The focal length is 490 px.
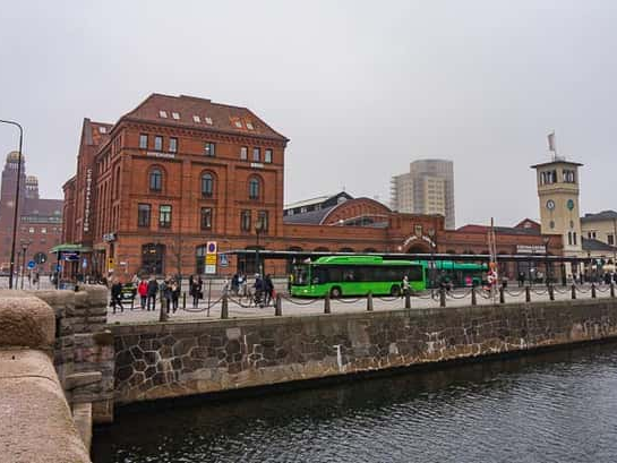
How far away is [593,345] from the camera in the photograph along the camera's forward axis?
24.8 meters

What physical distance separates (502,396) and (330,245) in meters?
40.2

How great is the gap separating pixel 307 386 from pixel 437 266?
2873cm

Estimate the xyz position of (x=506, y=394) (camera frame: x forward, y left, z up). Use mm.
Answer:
(15419, -6353, -5226)

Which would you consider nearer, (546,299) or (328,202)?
(546,299)

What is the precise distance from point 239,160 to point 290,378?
39922 mm

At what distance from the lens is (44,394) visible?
2.72 metres

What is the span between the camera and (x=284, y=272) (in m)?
51.4

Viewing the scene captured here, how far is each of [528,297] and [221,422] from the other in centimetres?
1740

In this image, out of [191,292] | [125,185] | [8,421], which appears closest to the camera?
[8,421]

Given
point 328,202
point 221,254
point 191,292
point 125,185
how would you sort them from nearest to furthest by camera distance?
point 191,292 < point 221,254 < point 125,185 < point 328,202

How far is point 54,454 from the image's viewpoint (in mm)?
2094

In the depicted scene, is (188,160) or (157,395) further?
(188,160)

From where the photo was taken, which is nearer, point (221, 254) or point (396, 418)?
point (396, 418)

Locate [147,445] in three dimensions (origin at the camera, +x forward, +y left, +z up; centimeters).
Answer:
(1100, 353, -472)

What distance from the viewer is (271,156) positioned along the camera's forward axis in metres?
55.3

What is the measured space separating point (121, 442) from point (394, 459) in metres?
6.06

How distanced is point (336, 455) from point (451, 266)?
34297 millimetres

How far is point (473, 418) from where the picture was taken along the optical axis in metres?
13.0

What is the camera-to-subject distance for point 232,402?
14.4 meters

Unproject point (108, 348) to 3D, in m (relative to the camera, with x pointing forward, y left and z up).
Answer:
(12.50, 4.98, -2.91)

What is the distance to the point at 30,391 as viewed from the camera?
2733 millimetres

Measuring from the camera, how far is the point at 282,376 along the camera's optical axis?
15882 mm
